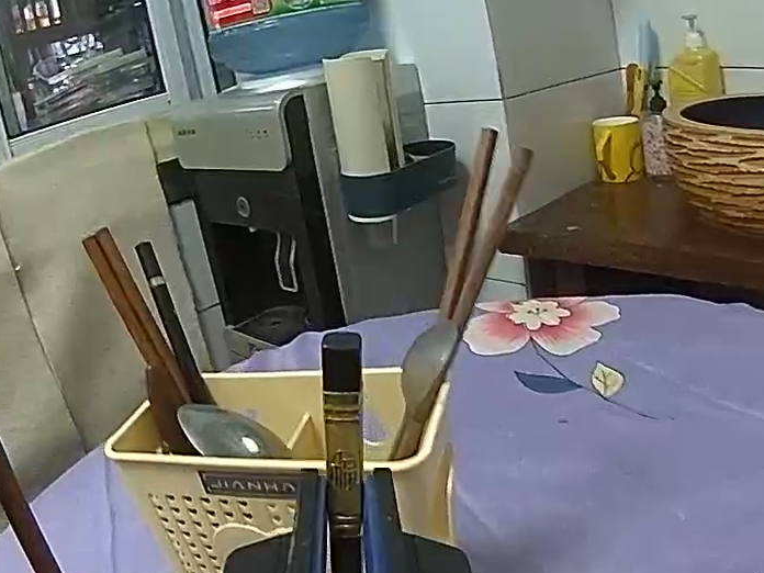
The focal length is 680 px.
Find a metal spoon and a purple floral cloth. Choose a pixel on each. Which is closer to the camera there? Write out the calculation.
Metal spoon: pixel (215, 429), depth ≈ 28.0 cm
Purple floral cloth: pixel (745, 489), depth ≈ 36.6 cm
Comparison: 28.0 < 36.6
Answer: metal spoon
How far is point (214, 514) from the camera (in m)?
0.28
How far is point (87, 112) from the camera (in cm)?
111.0
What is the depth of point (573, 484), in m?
0.42
